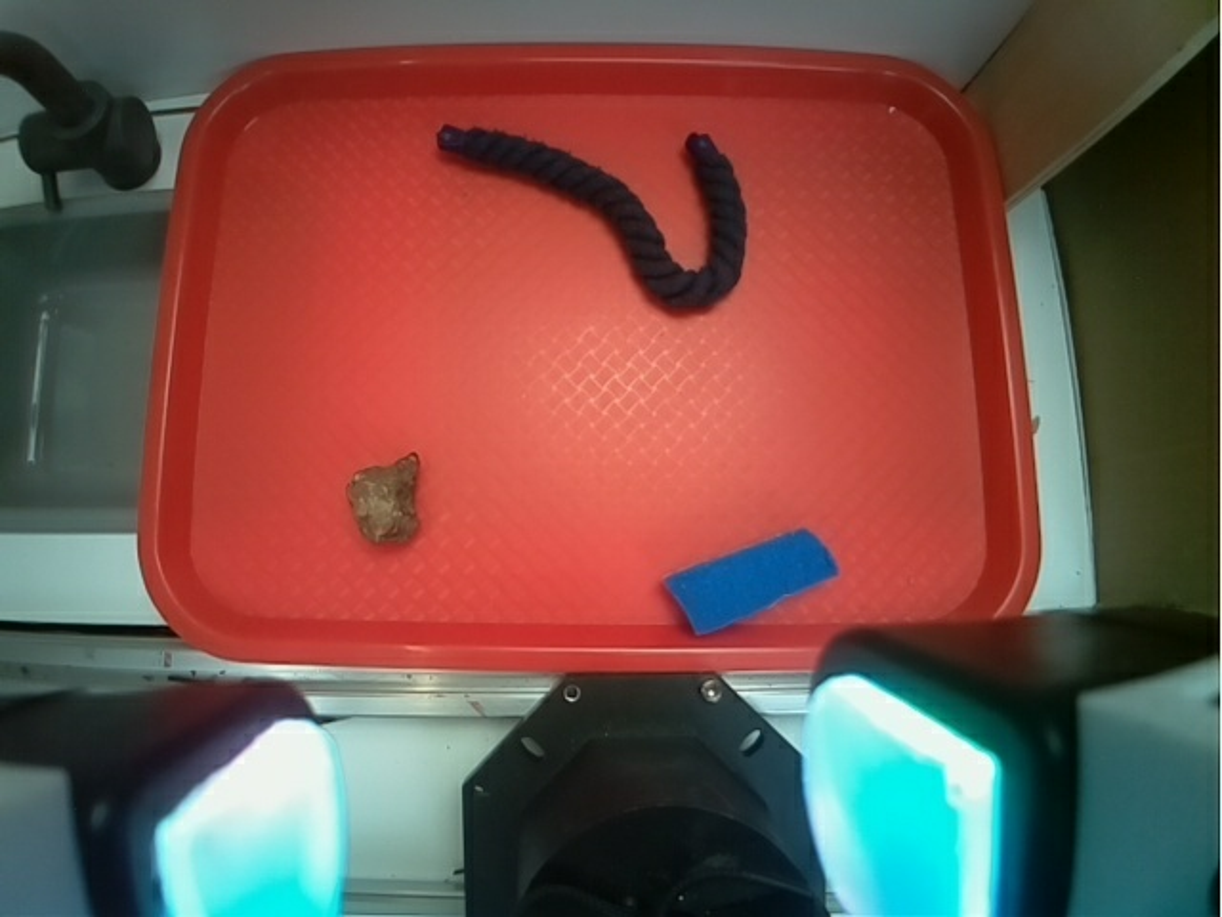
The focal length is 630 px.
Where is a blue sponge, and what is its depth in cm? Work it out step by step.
Location: (749, 577)
Edges: (680, 608), (831, 554)
Size in the image = sqrt((831 - 680)^2 + (608 - 554)^2) = 160 px
Physical size: about 7.4 cm
Distance from the camera = focal length * physical size / size in the image = 630 * 7.4 / 160 = 29.1 cm
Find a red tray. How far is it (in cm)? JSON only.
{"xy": [573, 640], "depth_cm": 27.5}
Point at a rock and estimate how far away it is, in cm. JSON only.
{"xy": [386, 499], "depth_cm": 25.9}
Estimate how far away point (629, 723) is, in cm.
25.6
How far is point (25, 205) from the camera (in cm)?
30.6
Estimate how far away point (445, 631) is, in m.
0.279
